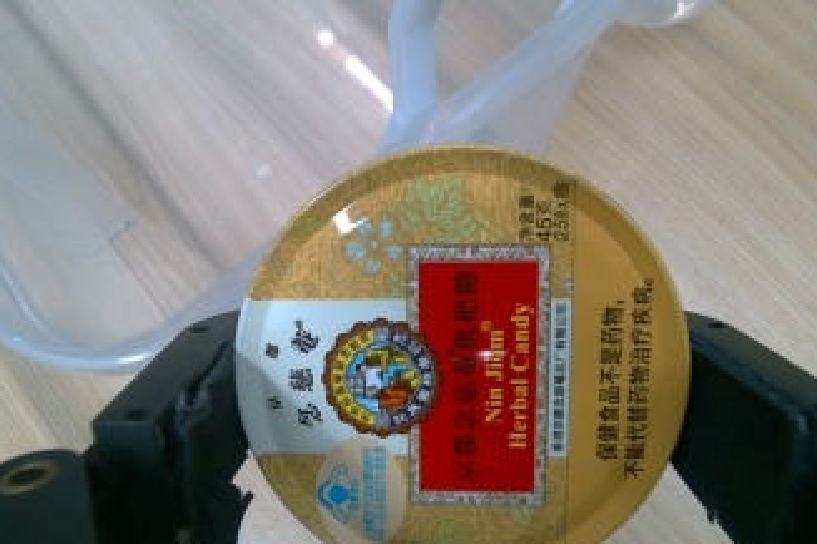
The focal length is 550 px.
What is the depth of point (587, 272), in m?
0.08
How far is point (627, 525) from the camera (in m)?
0.19
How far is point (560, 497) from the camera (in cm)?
8.0
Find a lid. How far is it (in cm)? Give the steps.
Position in the image: (464, 332)
Edges: (239, 367), (687, 367)
Apparent size = 687 - 239 = 448 px
Physical size ~ 6.6 cm
Depth = focal length * physical size / apparent size = 550 * 6.6 / 448 = 8.1 cm
